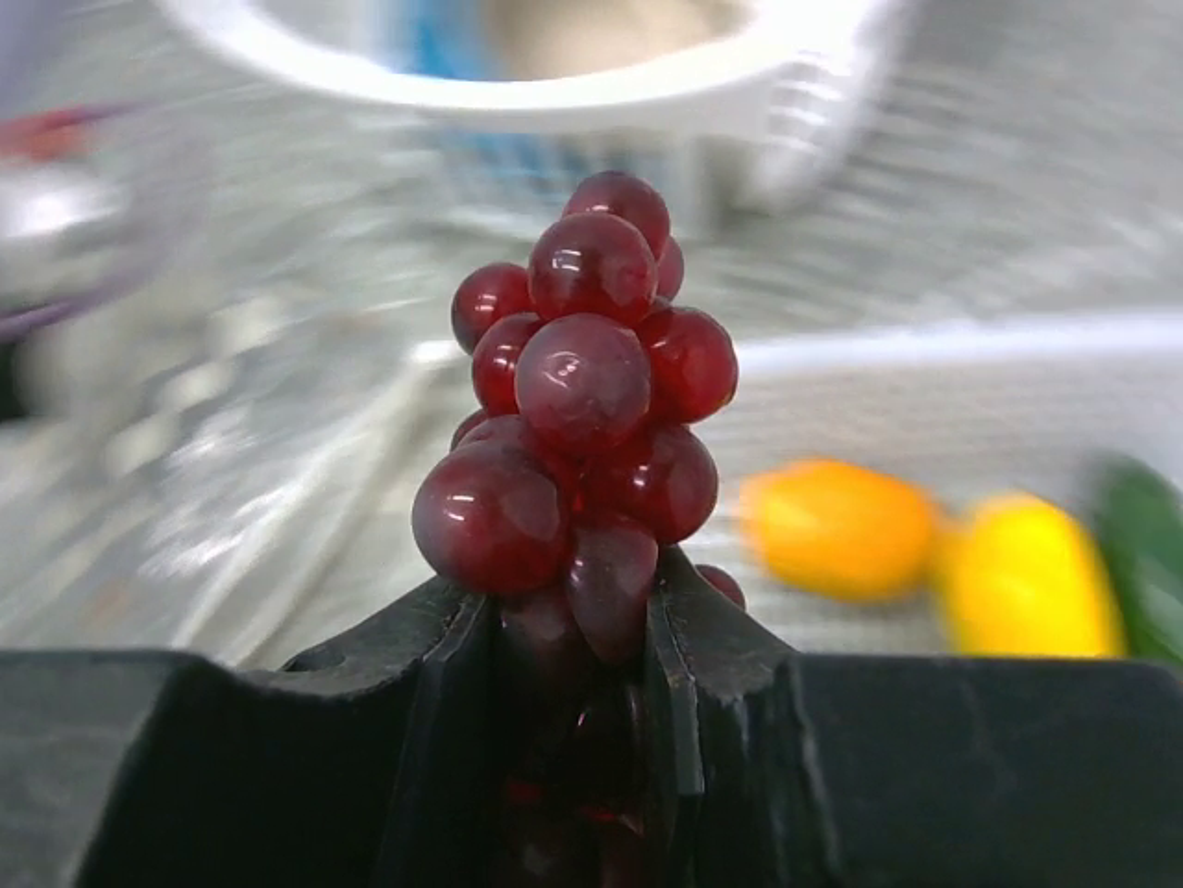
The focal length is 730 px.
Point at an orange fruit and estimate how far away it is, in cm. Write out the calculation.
Pixel: (841, 528)
Edge pixels: (821, 593), (852, 465)
Apparent size = √((852 - 821)² + (593 - 465)²) = 132 px
Physical size ≈ 6.2 cm
Distance from the camera = focal length × physical size / apparent size = 730 × 6.2 / 132 = 34.3 cm
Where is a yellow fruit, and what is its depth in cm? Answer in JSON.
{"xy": [1026, 578], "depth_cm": 30.9}
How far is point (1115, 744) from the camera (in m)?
0.031
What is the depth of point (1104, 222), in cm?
41.1
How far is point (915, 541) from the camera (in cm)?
33.3
